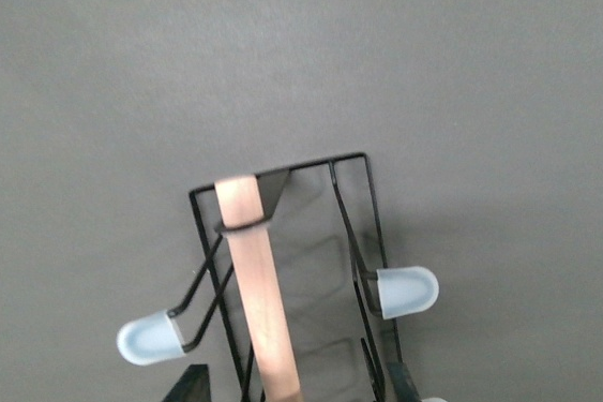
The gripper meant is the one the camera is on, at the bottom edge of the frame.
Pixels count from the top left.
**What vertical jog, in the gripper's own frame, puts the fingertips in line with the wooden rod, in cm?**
up 8.1

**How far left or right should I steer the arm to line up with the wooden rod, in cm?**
left 1.7

